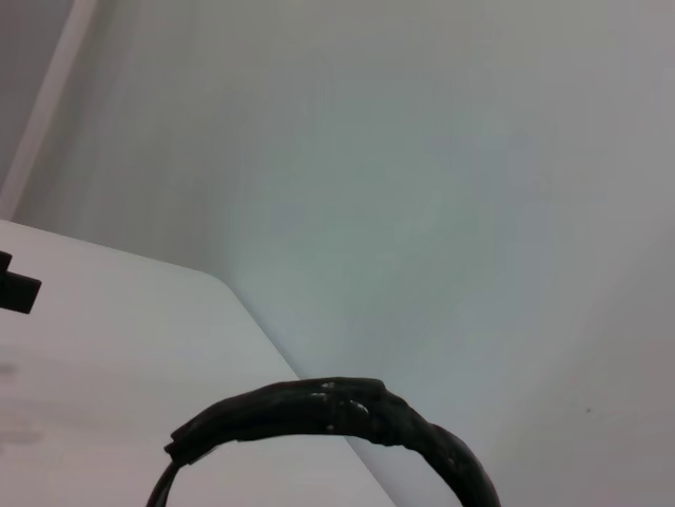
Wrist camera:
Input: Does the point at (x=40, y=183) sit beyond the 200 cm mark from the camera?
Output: no
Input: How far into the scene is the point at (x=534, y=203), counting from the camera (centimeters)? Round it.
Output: 48
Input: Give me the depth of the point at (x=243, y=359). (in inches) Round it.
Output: 24
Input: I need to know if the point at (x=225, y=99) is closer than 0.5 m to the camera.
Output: no
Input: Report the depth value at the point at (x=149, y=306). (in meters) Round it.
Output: 0.60
